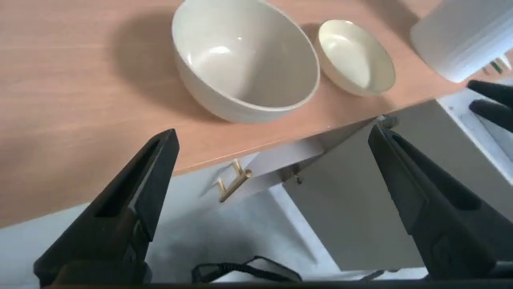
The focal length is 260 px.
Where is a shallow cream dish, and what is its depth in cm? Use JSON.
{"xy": [356, 57], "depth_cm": 43.2}
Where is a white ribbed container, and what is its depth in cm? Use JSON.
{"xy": [461, 36], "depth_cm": 47.3}
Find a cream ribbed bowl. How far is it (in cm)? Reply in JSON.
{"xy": [240, 65], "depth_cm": 30.6}
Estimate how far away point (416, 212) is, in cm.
9.1
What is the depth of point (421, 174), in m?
0.092
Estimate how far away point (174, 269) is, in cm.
86.6
